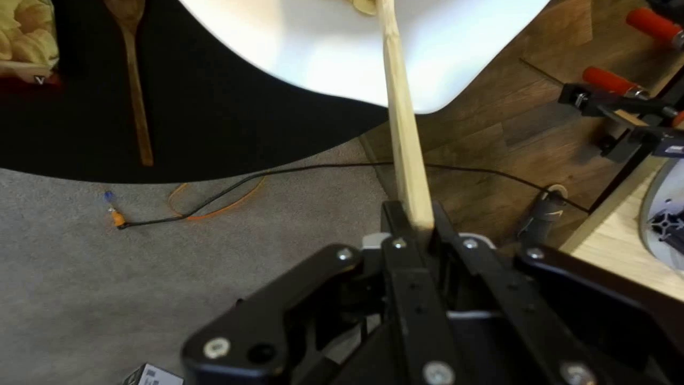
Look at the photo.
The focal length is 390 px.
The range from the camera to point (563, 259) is 4.6 inches.
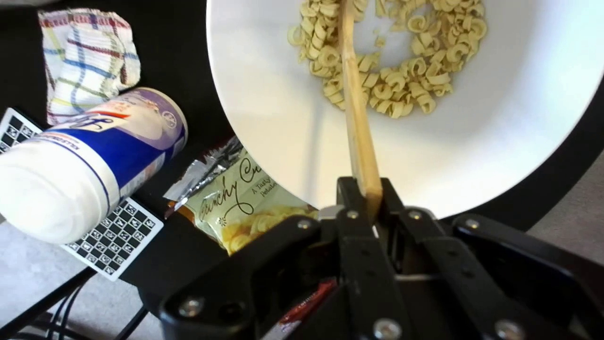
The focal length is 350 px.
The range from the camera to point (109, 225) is 24.5 inches.
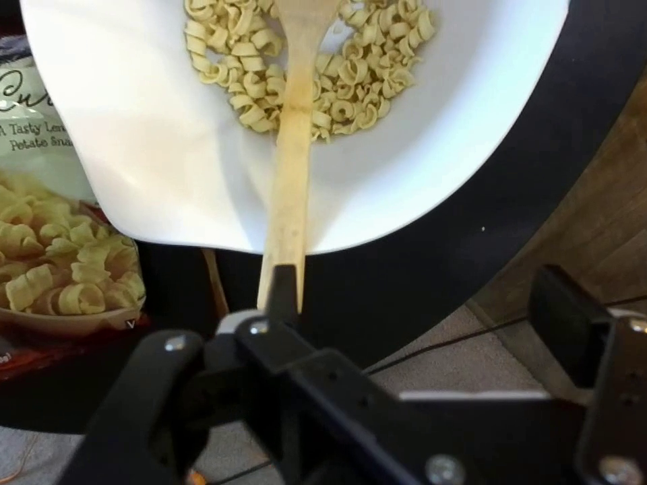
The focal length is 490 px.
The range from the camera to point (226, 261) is 18.5 inches.
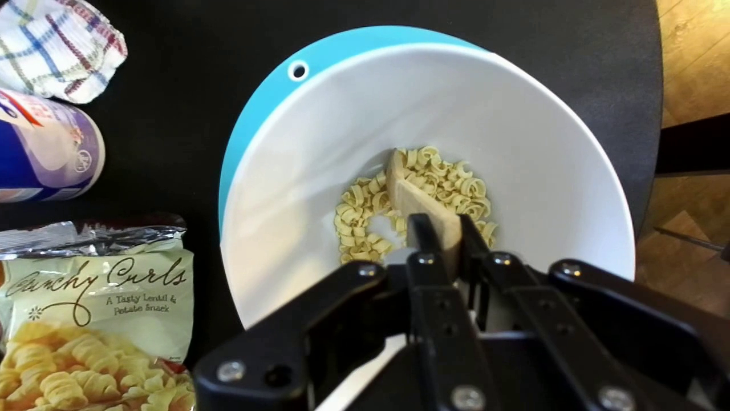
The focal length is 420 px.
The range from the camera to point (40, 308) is 15.5 inches.
